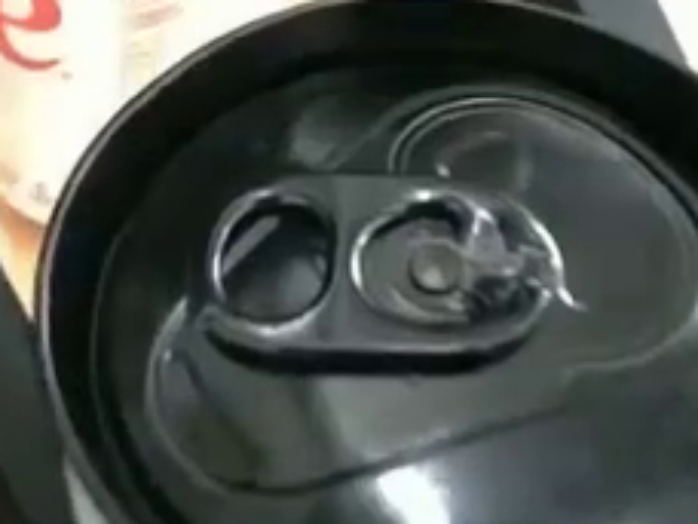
What's the z-distance of the can located at (442, 320) from the camera? [m]
Answer: ~0.072 meters
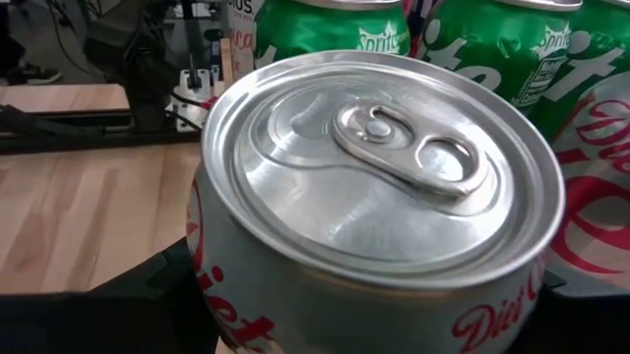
What's the z-distance of the spot at (543, 230) from the camera? [m]
Answer: ~0.059 meters
